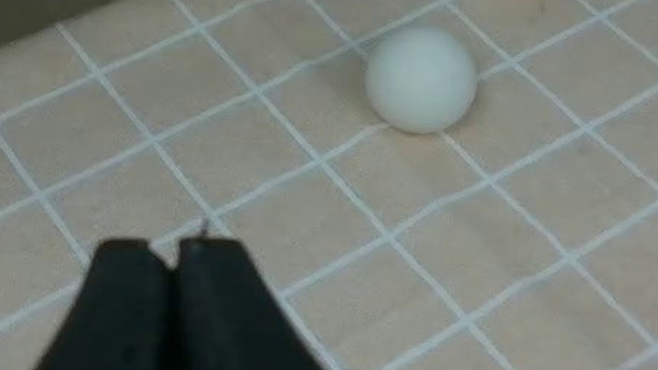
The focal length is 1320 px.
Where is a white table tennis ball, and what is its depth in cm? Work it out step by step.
Position in the image: (420, 69)
Edges: (366, 79), (475, 79)
Apparent size = 475 - 366 = 109 px
True size ≈ 3.9 cm
Distance = focal length × true size / apparent size = 1320 × 3.9 / 109 = 47.2 cm
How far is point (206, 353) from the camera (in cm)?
9.3
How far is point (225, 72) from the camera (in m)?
0.527
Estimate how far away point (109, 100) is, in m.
0.514
